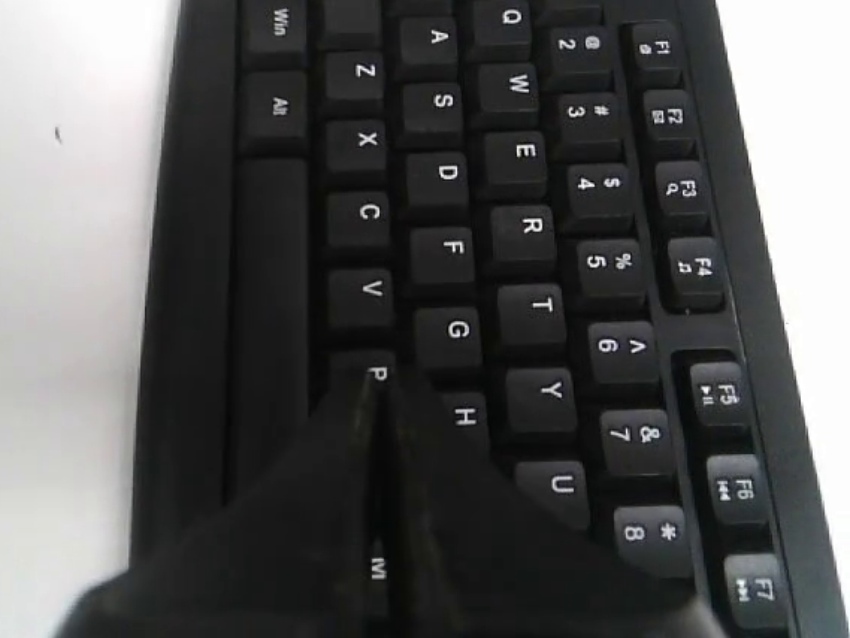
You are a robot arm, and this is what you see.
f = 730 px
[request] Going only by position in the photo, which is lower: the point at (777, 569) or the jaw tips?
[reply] the point at (777, 569)
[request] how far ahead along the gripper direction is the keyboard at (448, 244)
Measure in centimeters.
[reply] 5.8 centimeters
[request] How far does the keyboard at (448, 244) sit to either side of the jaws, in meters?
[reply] right by 0.017 meters
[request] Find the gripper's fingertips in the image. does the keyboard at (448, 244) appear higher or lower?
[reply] higher
